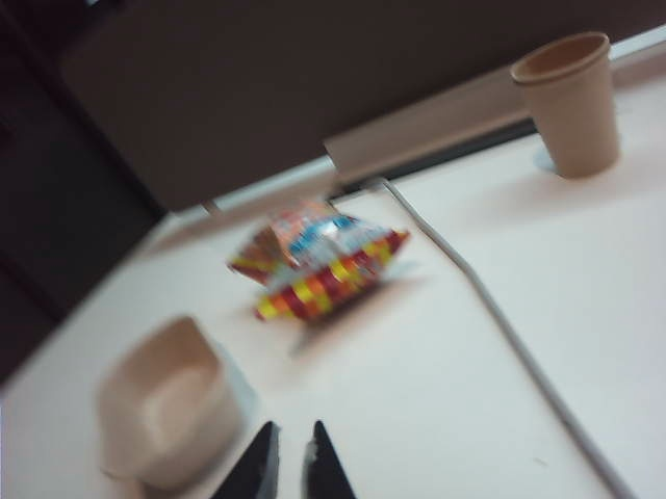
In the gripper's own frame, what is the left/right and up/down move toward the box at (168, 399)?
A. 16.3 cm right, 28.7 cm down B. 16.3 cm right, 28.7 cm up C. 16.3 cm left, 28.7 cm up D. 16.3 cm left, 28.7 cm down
D

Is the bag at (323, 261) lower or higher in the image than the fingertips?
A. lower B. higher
B

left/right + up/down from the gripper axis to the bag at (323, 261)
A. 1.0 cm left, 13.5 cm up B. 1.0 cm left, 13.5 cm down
B

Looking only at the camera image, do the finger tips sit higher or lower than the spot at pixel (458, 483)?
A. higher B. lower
A

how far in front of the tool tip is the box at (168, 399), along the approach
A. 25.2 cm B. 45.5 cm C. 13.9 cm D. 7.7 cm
A

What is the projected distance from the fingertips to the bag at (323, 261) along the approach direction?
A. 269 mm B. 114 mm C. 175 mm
A

